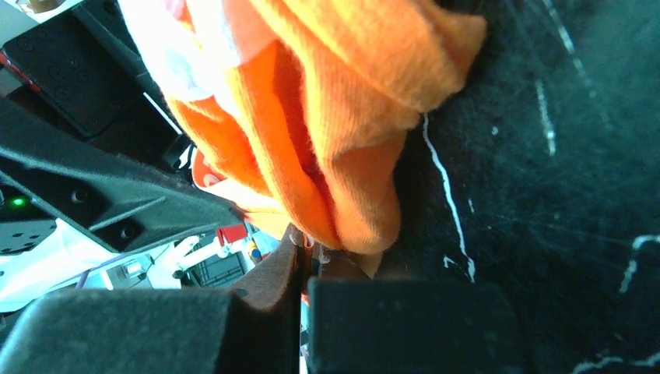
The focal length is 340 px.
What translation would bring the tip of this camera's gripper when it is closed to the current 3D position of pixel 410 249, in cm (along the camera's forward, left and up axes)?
(-5.3, -3.1, 0.1)

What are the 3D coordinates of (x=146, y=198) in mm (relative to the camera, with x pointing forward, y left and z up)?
(155, 85, -4)

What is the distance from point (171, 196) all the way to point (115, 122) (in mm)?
73

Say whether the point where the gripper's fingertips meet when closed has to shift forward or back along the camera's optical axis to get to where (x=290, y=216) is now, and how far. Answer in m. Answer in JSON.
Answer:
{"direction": "back", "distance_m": 0.064}

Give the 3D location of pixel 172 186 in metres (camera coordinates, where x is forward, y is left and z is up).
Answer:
(0.148, 0.069, 0.002)

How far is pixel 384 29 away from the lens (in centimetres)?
4.8

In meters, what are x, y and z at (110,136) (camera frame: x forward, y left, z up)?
(0.183, 0.120, 0.029)

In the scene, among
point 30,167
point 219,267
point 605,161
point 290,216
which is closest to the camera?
point 605,161

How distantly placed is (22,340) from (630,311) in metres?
0.069

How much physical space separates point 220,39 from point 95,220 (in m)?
0.150

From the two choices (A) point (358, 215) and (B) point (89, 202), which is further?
(B) point (89, 202)

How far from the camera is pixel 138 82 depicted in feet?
0.622

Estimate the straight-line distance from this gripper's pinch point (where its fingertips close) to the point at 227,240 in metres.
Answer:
1.001

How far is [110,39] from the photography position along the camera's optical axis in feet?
0.563

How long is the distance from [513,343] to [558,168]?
0.027 metres

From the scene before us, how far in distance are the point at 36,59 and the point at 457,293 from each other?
0.675ft

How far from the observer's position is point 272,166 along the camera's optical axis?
0.246 ft

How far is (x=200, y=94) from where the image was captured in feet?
0.265

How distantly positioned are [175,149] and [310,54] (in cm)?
19.5

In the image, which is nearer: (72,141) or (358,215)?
(358,215)

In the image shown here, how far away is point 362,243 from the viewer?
0.294ft

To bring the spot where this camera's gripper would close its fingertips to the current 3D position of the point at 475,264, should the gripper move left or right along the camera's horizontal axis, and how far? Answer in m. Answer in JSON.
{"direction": "right", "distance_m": 0.038}

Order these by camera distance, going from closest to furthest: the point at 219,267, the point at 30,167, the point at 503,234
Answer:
the point at 503,234
the point at 30,167
the point at 219,267

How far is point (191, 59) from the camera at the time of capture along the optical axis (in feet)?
0.240

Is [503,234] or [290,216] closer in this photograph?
[503,234]

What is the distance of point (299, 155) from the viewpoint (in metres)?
0.077

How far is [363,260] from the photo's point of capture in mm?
109
